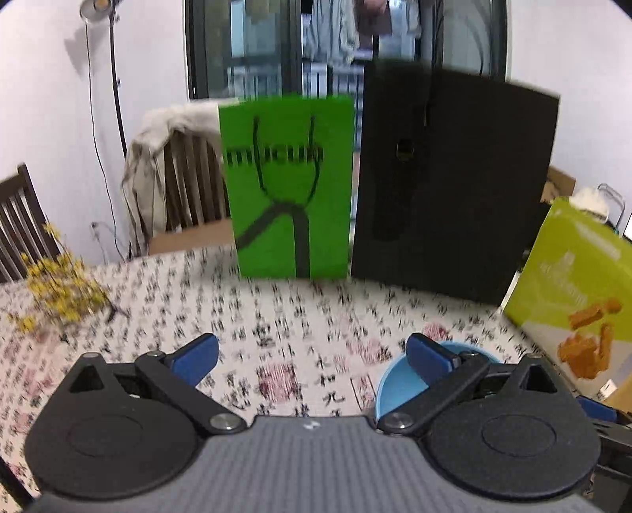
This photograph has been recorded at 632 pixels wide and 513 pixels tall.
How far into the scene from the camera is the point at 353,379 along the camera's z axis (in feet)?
1.070

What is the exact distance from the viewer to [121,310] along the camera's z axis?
1.353 feet

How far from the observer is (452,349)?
10.55 inches

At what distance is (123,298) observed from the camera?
17.14 inches

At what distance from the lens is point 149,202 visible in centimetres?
102.9

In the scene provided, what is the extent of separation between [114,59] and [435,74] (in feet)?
5.441

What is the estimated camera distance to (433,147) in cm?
32.7

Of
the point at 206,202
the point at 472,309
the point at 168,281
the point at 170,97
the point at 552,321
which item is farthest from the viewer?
the point at 170,97

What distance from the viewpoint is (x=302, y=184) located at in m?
0.388

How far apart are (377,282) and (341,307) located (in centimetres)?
8.4

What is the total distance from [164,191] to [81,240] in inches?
27.03

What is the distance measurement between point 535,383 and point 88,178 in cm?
188.0

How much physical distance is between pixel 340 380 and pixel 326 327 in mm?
87

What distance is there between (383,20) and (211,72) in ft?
6.181

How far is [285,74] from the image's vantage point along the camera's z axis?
1583mm

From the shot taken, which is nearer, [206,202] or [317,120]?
[317,120]

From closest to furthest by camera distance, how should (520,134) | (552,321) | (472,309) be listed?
(520,134) → (552,321) → (472,309)

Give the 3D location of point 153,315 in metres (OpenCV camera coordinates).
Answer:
(-0.250, 0.083, 0.408)

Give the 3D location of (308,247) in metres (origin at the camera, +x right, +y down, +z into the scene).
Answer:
(-0.008, -0.022, 0.447)

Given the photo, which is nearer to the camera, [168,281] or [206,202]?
[168,281]

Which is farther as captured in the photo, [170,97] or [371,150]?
[170,97]

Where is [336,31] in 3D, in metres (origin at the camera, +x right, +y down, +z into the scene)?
(0.184, -1.842, 1.823)

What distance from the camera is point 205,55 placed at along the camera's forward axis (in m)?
1.389
